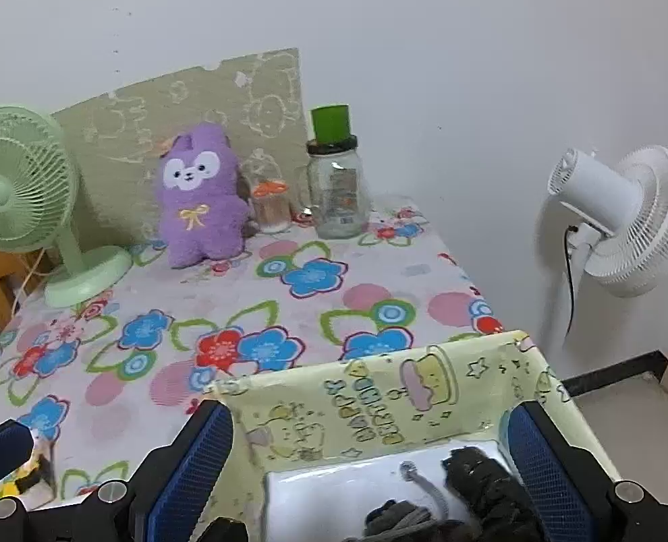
**Depth-wise, the spot at (553, 25) or the spot at (422, 276): which comes first?**
the spot at (422, 276)

**Of the spot at (158, 464) and the spot at (39, 102), which is a longer way from the camera?**
the spot at (39, 102)

**I'd like the distance from the camera to the spot at (546, 80). (in metres) No need to be exact.**
0.64 m

**What is the distance between the camera and the spot at (337, 201), in metres? No need to be exact.**
0.58 m

